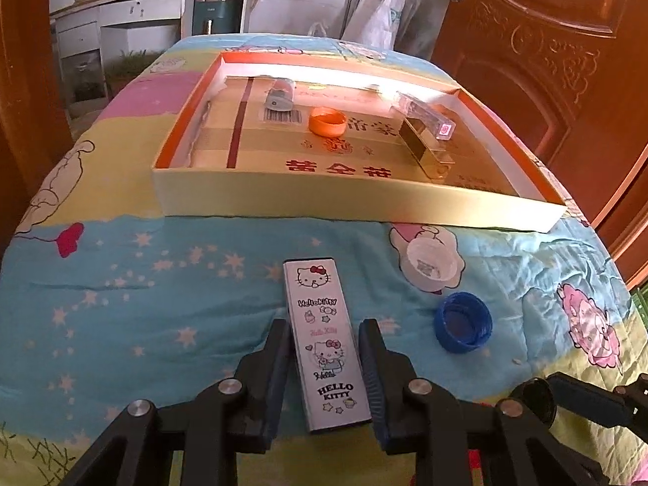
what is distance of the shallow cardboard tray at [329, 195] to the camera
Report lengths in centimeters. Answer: Somewhere near 16.2 cm.
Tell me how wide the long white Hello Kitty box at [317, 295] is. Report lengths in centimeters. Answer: It measures about 2.4 cm.
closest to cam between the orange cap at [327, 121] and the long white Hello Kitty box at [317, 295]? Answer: Pretty sure it's the long white Hello Kitty box.
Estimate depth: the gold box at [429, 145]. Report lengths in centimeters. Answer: Around 22.2 cm.
